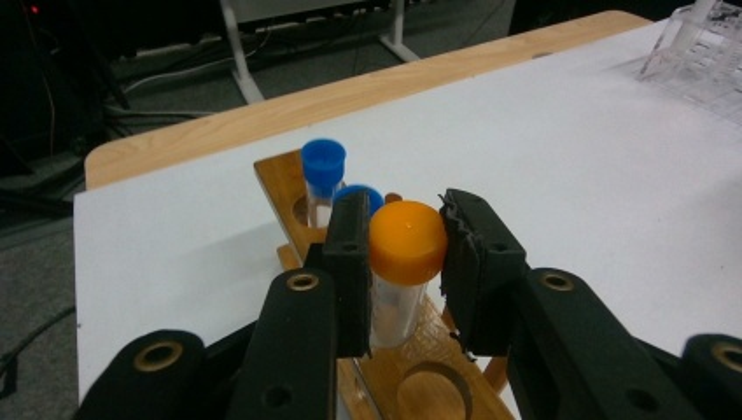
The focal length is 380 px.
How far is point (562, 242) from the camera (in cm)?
26.8
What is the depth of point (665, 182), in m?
0.310
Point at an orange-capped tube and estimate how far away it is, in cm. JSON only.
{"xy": [408, 240], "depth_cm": 9.4}
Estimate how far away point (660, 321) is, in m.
0.226
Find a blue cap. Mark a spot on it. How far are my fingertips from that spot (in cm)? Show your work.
Where the fingertips would meet: at (403, 235), depth ≈ 11.4 cm
Blue cap: at (322, 153), depth ≈ 14.2 cm
Ahead = object depth − fingertip depth = 14.2 − 11.4 = 2.8 cm
Right of the fingertips ≈ -2.8 cm
Down from the fingertips ≈ -2.9 cm
Straight-line distance = √(ahead² + right² + down²) = √(2.8² + (-2.8)² + (-2.9)²) = 4.9 cm
